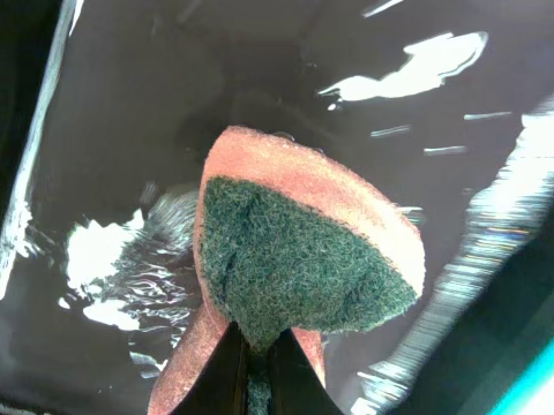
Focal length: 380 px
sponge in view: 1
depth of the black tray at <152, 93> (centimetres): 13.0
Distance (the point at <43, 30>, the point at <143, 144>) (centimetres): 4.8
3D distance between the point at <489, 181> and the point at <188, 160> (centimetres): 11.6
